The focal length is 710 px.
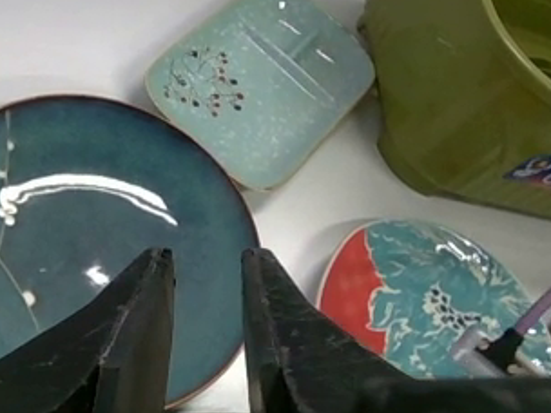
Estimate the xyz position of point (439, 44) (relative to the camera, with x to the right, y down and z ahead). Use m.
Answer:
(0.122, -0.122, 0.534)

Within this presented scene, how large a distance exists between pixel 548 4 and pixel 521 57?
0.329 meters

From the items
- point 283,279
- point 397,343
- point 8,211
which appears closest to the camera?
point 283,279

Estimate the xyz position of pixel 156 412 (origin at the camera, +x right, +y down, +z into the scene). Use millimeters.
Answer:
(-22, 37, 128)

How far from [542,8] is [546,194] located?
257 mm

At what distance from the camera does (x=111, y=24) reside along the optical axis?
54.0 cm

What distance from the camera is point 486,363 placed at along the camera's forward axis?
0.385 meters

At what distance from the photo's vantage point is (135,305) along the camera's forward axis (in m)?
0.106

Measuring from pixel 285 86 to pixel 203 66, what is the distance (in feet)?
0.237

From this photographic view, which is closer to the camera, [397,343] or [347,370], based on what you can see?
[347,370]

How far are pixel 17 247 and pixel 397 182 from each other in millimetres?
321

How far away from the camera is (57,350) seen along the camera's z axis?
8.9 centimetres

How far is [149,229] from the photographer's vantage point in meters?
0.466

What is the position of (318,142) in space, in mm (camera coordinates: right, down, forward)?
(32, -50, 555)

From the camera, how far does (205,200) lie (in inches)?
18.88

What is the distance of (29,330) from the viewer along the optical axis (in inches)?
15.60

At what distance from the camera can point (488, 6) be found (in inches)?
18.95

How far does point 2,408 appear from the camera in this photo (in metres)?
0.066

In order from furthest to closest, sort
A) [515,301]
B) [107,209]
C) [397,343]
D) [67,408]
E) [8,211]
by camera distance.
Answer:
[515,301] > [397,343] > [107,209] > [8,211] > [67,408]

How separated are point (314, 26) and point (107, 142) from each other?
241 millimetres

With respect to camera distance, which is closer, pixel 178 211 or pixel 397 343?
pixel 178 211

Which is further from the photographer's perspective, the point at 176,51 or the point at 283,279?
the point at 176,51

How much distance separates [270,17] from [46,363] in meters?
0.550
